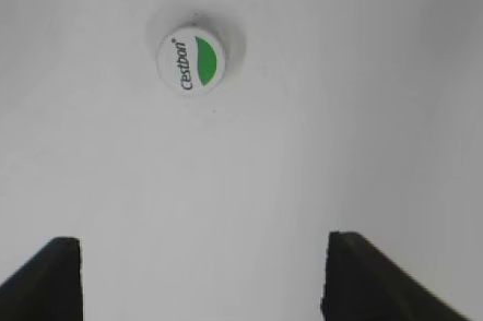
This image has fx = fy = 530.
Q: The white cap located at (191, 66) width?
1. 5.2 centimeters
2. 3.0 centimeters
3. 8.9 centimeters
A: 2
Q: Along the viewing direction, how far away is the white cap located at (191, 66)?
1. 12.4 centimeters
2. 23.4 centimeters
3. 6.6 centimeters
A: 2
